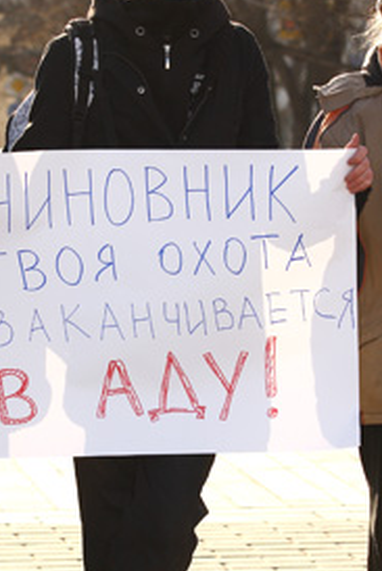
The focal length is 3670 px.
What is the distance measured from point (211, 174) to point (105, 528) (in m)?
0.88

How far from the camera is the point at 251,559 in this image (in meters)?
12.7

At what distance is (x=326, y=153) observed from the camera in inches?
339

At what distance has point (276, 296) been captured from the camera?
863 centimetres

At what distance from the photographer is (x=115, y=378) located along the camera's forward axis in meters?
8.52

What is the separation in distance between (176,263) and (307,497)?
658 centimetres

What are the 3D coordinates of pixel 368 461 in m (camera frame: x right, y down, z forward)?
(0.44, 0.44, 9.14)

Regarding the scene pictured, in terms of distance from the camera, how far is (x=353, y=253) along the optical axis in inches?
340

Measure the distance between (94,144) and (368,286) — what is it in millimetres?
798

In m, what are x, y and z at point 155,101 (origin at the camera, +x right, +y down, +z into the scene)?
(-0.08, -0.43, 8.64)

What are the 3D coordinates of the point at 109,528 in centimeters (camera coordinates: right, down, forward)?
(-19, 57, 866)

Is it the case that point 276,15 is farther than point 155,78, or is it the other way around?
point 276,15

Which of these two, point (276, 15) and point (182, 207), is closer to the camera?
point (182, 207)

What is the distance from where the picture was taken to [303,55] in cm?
3482

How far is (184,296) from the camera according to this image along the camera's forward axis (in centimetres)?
859

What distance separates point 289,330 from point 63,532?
5.13 metres

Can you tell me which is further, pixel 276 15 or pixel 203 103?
pixel 276 15

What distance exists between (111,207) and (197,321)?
13.4 inches

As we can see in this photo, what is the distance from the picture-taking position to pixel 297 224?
28.3 ft

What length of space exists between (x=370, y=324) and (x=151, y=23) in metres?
0.96

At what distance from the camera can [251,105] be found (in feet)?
28.8
